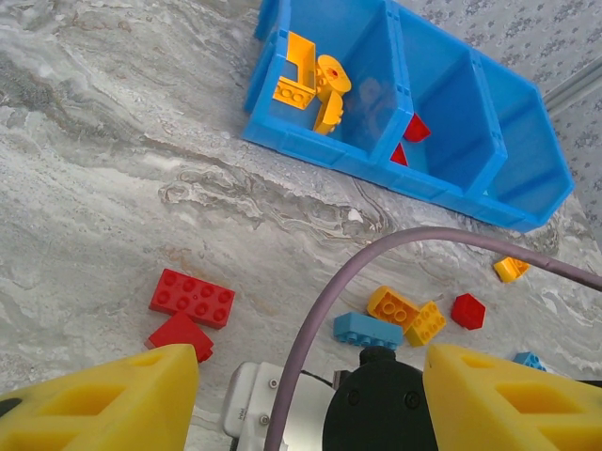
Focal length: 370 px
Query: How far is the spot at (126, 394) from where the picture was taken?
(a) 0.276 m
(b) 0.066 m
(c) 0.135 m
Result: b
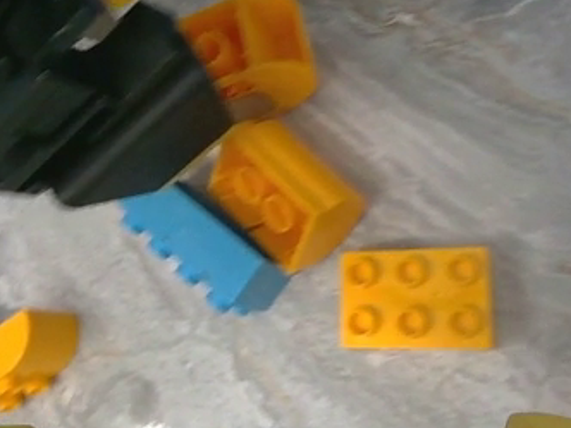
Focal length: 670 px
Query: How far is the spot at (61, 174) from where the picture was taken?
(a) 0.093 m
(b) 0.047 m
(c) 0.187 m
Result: c
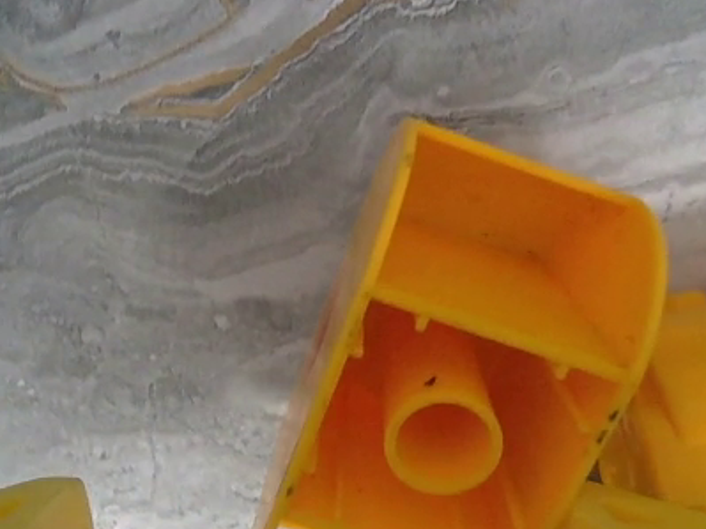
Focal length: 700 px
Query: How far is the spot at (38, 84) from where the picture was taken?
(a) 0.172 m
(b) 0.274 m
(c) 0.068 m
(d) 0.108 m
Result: d
